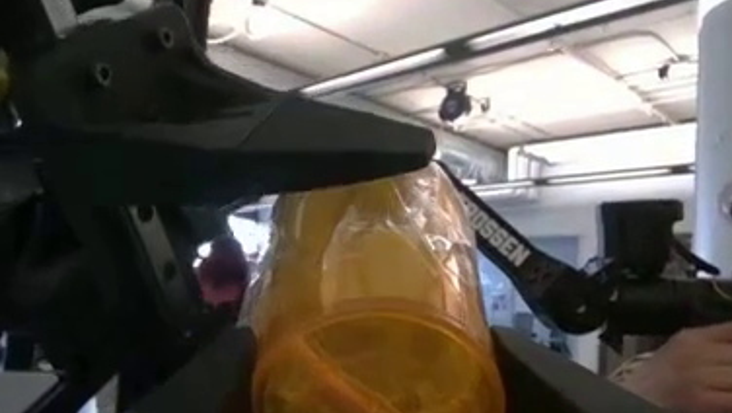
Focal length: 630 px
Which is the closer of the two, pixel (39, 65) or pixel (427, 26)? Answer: pixel (39, 65)
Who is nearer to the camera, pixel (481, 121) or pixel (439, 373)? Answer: pixel (439, 373)
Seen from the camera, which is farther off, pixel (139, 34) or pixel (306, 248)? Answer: pixel (139, 34)
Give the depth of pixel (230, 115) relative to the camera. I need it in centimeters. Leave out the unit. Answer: 13.6
